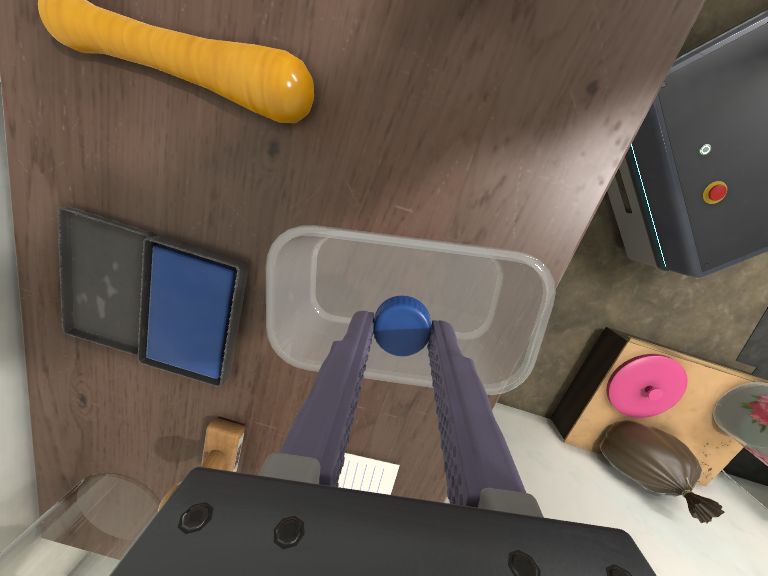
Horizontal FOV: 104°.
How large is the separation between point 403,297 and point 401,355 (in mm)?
31

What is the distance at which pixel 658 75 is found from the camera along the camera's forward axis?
0.18 metres

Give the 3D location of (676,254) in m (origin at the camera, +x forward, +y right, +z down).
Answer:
(0.738, 0.720, -0.082)

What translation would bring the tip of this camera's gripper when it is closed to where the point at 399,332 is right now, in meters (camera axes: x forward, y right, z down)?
(-0.010, -0.002, 0.000)

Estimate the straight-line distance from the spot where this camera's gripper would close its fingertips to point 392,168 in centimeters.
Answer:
11.2

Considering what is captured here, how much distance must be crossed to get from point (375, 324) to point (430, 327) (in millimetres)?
29

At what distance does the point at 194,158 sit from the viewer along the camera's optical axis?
213 mm

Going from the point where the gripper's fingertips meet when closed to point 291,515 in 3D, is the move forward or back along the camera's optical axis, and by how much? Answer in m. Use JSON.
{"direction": "back", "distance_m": 0.117}

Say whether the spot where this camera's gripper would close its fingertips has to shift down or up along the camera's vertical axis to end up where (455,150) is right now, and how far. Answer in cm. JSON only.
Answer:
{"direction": "up", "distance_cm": 11.5}

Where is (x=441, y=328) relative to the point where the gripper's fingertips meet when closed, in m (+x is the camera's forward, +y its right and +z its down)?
(-0.015, 0.019, -0.003)

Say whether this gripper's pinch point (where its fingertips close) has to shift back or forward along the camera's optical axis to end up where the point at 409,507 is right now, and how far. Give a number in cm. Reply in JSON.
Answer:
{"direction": "back", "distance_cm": 11.3}

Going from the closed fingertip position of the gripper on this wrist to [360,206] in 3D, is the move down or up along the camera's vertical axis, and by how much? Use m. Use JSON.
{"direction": "up", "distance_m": 0.081}

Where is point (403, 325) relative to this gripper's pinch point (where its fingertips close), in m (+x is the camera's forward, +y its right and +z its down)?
(-0.011, 0.000, -0.004)

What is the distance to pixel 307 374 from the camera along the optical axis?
260 mm

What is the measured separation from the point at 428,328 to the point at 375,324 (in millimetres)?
27

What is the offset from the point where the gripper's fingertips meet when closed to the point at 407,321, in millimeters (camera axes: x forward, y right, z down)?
(-12, 2, -6)

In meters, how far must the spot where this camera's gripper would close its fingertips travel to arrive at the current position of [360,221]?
0.09

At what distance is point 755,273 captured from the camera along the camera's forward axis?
37.44 inches

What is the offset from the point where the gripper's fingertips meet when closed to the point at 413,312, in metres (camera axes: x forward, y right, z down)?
(-0.014, 0.005, -0.011)

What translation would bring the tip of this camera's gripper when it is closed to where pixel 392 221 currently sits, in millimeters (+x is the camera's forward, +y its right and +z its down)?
(50, -4, -71)
